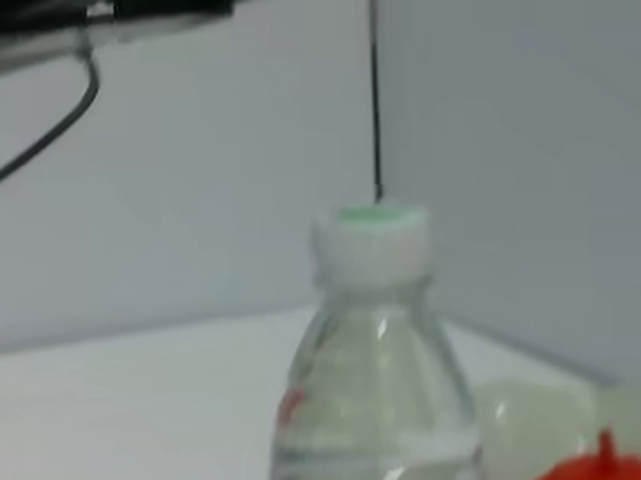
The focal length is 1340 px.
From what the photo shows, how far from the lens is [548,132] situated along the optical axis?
0.79 metres

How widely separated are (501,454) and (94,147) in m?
0.41

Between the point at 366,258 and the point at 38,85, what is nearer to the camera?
the point at 366,258

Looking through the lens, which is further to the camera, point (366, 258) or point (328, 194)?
point (328, 194)

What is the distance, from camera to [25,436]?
71.9 cm

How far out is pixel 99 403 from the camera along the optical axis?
0.77 metres

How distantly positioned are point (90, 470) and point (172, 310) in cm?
25.7

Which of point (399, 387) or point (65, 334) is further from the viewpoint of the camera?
point (65, 334)

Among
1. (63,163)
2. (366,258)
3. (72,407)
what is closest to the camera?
(366,258)

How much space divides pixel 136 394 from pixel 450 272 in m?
0.24

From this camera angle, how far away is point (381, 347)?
0.36 metres

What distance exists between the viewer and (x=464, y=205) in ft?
2.88

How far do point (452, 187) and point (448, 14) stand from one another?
115 mm

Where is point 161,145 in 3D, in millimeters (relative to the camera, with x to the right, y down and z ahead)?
(-105, -62, 891)

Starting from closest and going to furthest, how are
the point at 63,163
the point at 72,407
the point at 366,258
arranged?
1. the point at 366,258
2. the point at 72,407
3. the point at 63,163

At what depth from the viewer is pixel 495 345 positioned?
853 mm

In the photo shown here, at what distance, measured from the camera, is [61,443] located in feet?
2.32

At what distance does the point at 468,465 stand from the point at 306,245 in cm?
59.1

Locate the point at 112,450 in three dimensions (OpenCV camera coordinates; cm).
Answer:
(-10.4, 10.5, 69.4)

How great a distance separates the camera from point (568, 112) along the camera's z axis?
765mm

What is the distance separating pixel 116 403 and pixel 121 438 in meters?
0.05

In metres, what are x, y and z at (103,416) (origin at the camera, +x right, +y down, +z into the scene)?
(-0.117, 0.095, 0.743)

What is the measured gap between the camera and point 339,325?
1.179ft
